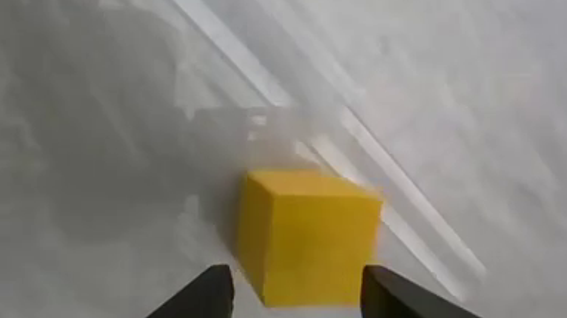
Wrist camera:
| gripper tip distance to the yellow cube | 2 cm |
